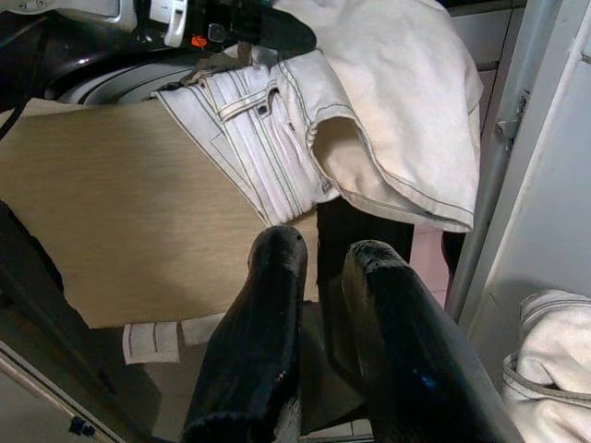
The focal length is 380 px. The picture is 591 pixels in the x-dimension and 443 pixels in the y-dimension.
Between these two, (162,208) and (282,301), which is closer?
(282,301)

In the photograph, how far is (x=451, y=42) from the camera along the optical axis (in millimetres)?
331

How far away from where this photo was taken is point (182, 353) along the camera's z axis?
536mm

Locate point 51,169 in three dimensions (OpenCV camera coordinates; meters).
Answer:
(-0.246, -0.049, 0.377)

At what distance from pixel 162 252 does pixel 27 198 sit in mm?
150

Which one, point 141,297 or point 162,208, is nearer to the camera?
point 162,208

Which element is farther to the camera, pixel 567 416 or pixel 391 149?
pixel 391 149

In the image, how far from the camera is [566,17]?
0.26 m

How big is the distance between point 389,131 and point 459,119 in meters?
0.07

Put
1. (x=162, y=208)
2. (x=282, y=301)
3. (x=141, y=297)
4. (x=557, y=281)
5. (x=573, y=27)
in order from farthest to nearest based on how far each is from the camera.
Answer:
(x=141, y=297), (x=162, y=208), (x=557, y=281), (x=573, y=27), (x=282, y=301)

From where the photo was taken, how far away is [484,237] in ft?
1.33

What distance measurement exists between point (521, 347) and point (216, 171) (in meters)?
0.30

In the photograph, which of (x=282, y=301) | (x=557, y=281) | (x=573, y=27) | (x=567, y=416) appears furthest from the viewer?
(x=557, y=281)

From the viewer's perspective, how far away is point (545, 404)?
0.740ft

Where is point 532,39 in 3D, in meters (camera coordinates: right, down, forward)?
(0.192, -0.143, 0.295)

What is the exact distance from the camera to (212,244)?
1.412 ft

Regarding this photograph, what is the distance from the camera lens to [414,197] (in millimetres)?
315

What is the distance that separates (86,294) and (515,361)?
0.48 m

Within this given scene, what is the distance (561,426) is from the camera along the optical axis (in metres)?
0.22

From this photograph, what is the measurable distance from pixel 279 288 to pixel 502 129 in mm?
342

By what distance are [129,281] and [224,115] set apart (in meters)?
0.26

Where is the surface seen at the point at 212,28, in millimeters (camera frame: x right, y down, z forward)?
(-63, -149, 291)

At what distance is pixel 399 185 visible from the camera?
1.013 ft
